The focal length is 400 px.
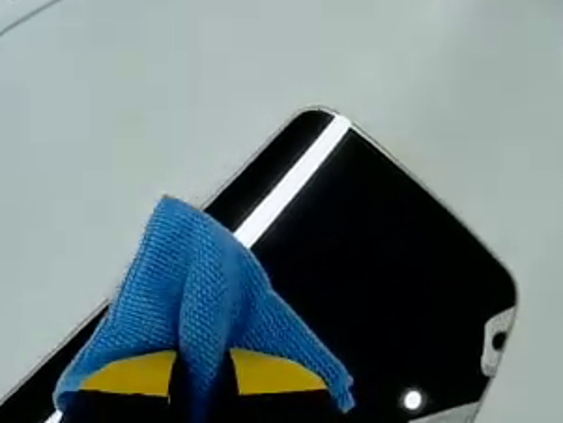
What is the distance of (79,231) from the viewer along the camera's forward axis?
13.9 centimetres

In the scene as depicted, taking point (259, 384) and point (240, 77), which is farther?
point (240, 77)

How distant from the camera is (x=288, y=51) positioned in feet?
0.709

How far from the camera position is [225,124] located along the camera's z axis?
181mm

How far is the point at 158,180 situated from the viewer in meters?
0.159

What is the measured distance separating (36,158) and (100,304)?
0.070 meters

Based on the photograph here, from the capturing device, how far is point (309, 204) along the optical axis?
176 millimetres

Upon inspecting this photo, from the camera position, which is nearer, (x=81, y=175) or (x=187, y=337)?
(x=187, y=337)

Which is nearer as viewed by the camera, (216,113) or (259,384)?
(259,384)

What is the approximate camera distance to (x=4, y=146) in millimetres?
140

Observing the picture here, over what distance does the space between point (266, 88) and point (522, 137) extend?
0.692ft

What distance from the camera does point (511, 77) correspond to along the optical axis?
0.977 feet

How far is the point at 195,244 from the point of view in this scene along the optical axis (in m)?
0.125

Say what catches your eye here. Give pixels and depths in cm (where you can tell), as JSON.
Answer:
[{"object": "dark mirror", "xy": [356, 262]}, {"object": "blue knitted cleaning cloth", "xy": [197, 300], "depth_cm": 11.6}]

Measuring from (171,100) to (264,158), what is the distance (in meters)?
0.053

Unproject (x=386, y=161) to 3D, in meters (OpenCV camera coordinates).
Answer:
(0.055, -0.025, 0.201)

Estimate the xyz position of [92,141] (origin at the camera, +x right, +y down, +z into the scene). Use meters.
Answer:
(-0.081, -0.030, 0.156)

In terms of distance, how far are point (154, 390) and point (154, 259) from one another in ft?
0.157
